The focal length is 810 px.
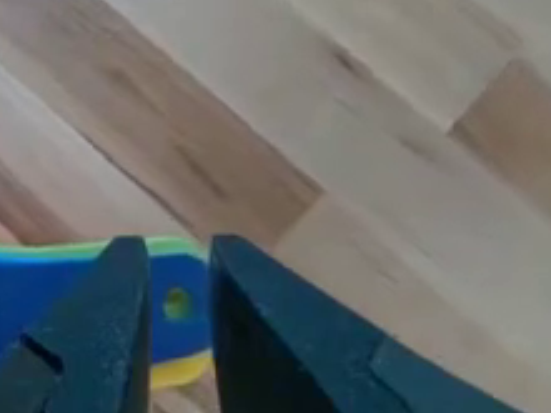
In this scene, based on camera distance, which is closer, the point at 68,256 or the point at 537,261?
the point at 68,256

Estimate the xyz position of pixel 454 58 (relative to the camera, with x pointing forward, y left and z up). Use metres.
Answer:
(0.309, -0.063, 0.054)

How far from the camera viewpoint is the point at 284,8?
30.4 centimetres

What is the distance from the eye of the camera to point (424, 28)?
12.16 inches

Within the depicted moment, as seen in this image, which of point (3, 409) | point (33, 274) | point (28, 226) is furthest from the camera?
point (28, 226)

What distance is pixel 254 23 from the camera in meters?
0.30

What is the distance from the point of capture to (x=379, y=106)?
30.6 centimetres

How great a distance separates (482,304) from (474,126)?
0.06 meters

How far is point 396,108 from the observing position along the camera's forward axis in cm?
30.6

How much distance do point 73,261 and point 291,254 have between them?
9.6 cm

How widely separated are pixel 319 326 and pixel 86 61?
0.24 meters

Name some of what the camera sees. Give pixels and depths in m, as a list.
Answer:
- yellow handle (181,369): 0.240 m

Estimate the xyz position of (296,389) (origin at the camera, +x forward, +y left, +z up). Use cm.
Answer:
(7.4, -0.1, -1.6)

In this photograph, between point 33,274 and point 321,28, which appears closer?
point 33,274

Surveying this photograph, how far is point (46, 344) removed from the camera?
7.2 cm

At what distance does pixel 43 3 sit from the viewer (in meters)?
0.29

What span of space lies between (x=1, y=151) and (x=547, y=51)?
20.2cm

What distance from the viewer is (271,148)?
0.30 meters
